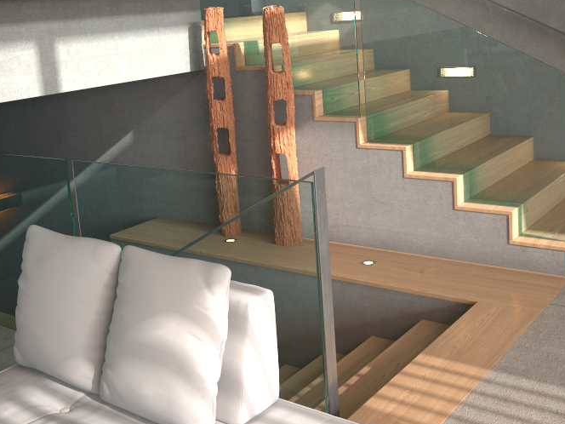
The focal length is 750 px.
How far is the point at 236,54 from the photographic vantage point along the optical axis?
5.28 m

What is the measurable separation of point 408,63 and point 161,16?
1.72m

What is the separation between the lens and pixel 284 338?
2940 mm

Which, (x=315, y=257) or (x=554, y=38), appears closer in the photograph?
(x=315, y=257)

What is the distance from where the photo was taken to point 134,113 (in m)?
6.04

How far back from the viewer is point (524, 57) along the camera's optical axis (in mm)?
4237

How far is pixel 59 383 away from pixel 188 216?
2.73ft

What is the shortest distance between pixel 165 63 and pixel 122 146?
4.29 ft

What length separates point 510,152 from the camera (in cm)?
443

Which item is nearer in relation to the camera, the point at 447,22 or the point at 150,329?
the point at 150,329

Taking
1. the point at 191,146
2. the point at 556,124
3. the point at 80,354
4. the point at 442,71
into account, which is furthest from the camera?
the point at 191,146

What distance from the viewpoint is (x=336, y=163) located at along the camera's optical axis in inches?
198

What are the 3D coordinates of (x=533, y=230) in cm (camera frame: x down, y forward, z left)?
(10, 448, -144)

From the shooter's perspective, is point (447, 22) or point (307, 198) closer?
point (307, 198)

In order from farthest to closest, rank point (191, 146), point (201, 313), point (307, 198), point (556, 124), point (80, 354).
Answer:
point (191, 146)
point (556, 124)
point (307, 198)
point (80, 354)
point (201, 313)

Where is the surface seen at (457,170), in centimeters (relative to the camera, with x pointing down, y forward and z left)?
(-26, 465, -106)

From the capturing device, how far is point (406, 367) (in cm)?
343

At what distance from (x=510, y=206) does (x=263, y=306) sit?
2.62m

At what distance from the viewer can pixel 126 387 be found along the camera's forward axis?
2323 millimetres

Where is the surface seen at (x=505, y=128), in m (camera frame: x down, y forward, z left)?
(-0.49, 4.41, -1.28)

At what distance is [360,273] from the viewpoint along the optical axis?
15.1 feet

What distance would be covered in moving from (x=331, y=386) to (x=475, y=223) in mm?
1849

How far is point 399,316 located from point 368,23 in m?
1.81
